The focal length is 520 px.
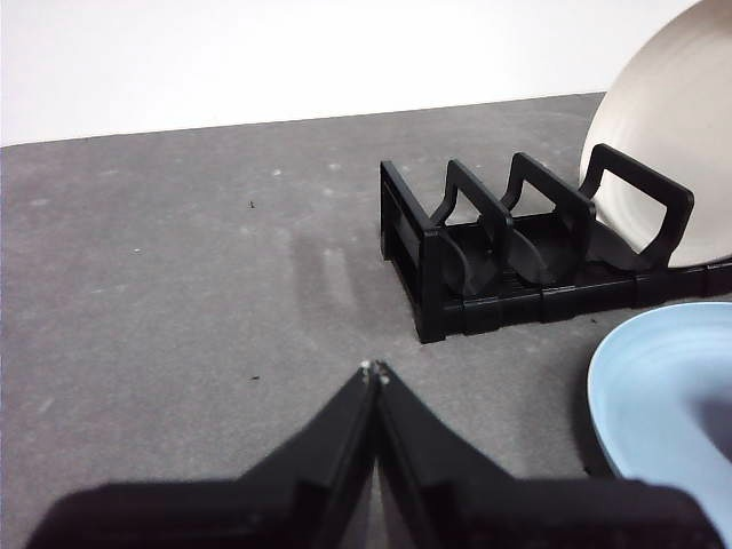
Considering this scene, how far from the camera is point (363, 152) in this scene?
2.068 feet

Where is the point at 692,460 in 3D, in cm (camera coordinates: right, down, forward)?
(15.0, 8.8, 24.7)

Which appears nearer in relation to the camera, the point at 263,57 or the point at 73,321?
the point at 73,321

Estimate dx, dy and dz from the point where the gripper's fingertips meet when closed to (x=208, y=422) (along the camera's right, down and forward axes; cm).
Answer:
(-8.7, 5.1, 14.2)

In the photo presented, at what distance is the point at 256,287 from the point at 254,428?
13.4 cm

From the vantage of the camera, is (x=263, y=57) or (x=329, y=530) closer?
(x=329, y=530)

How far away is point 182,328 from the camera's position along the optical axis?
342mm

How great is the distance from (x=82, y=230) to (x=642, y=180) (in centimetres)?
46.0

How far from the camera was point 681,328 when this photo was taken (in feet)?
1.003

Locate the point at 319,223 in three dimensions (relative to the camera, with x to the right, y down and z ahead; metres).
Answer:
(-0.050, -0.047, 0.470)

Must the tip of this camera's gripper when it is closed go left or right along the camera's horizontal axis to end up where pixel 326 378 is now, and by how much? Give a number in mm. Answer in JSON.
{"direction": "left", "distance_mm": 28}

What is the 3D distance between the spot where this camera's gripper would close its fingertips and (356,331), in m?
0.206

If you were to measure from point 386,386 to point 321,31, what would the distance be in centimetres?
70.7

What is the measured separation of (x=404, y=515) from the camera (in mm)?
86

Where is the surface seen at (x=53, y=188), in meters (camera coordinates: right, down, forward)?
(-0.342, -0.093, 0.556)

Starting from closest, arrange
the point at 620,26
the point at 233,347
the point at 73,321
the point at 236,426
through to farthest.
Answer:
the point at 236,426
the point at 233,347
the point at 73,321
the point at 620,26

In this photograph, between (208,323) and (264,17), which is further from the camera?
(264,17)

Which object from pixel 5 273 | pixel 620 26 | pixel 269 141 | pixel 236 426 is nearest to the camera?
pixel 236 426

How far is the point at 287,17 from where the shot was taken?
700mm

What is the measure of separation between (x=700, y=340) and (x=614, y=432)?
3.70 inches

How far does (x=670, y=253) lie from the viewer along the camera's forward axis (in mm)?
344

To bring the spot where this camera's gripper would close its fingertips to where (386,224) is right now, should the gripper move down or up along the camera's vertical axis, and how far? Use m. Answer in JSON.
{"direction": "up", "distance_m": 0.066}

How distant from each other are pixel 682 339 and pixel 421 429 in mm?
271

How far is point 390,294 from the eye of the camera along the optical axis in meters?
0.373

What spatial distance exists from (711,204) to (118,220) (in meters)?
0.487

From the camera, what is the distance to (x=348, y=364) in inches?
12.24

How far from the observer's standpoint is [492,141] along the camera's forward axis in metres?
0.655
